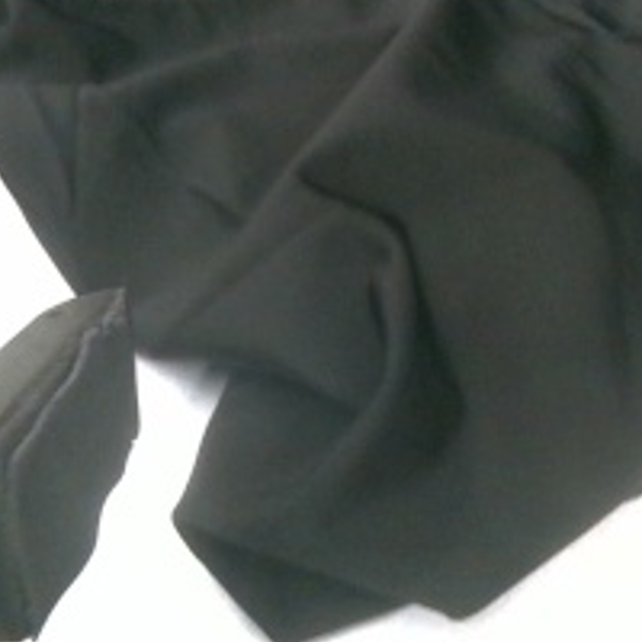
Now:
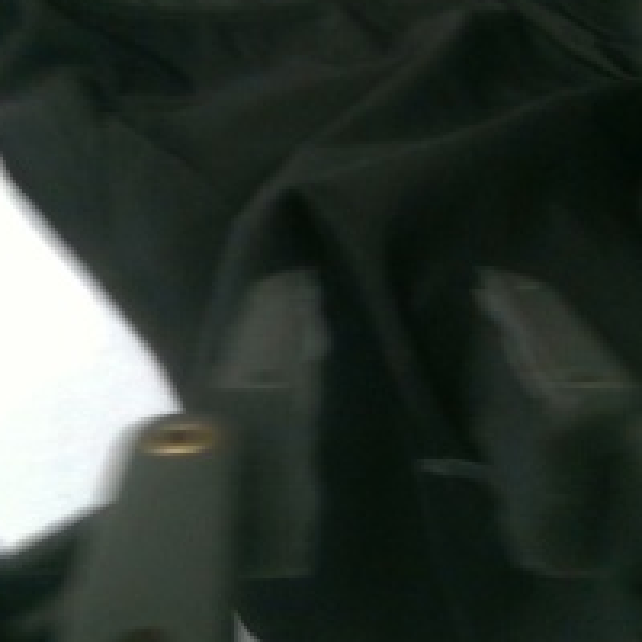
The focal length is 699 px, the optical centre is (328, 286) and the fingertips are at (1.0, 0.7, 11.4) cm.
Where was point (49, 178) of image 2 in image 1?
[29, 161]
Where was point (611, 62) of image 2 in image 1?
[595, 21]
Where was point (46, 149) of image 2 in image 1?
[24, 135]
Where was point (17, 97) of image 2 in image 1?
out of view
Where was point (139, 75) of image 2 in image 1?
[117, 56]
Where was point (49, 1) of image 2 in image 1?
out of view
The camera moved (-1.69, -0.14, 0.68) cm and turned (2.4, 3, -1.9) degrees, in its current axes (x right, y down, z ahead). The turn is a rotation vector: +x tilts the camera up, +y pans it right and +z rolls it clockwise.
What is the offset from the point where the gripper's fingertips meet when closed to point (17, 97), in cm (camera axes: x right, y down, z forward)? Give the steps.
Match in image 1: out of view, so can't triangulate
Depth by eye ≈ 18.5 cm
Right of the camera = (x - centre x) * depth / focal length = (17 - 328) * 18.5 / 699 = -8.2 cm
Down from the camera = (y - centre y) * depth / focal length = (97 - 286) * 18.5 / 699 = -5.0 cm
From the fingertips = (right, down, depth) - fingertips = (-8.2, -5.0, 18.5) - (1.0, 0.7, 11.4) = (-9.2, -5.7, 7.1) cm
Between the fingers? no
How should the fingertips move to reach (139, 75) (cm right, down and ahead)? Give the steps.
Match in image 1: (117, 56)
Lens distortion: small
Without the rotation = (117, 56) rotated by (-2.4, -3, 1.9) degrees = (87, 77)
Disparity in x = 87 - 139 = -52 px
Pixels from centre = 87 - 328 = -241 px
Depth = (focal length * move right - pixels from centre * move ahead) / disparity = (699 * (-1.69) - (-241) * 0.68) / (-52) = (-1181.31 - (-163.88)) / (-52) = -1017.43 / (-52) = 19.6 cm
Right of the camera = (x - centre x) * depth / focal length = (139 - 328) * 19.6 / 699 = -5.3 cm
Down from the camera = (y - centre y) * depth / focal length = (75 - 286) * 19.6 / 699 = -5.9 cm
From the fingertips = (right, down, depth) - fingertips = (-5.3, -5.9, 19.6) - (1.0, 0.7, 11.4) = (-6.3, -6.6, 8.2) cm
Between the fingers? no
